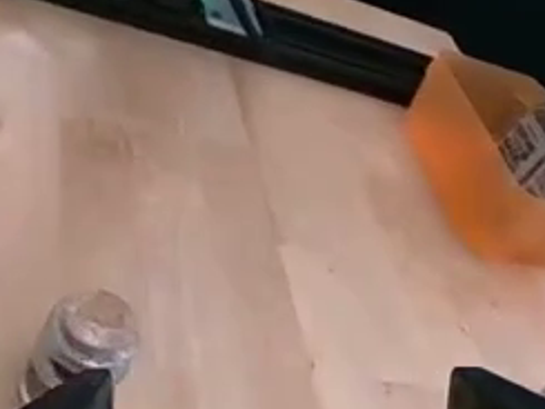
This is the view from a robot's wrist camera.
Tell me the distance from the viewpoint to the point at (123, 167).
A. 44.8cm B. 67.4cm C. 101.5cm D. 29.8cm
A. 44.8cm
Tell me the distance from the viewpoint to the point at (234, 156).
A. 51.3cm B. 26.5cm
A. 51.3cm
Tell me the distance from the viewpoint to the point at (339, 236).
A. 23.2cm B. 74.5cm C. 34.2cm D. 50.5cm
D. 50.5cm
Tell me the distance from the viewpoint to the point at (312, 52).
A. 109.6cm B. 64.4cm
B. 64.4cm
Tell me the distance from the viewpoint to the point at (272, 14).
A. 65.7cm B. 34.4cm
A. 65.7cm
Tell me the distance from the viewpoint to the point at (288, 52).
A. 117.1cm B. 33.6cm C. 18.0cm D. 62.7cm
D. 62.7cm
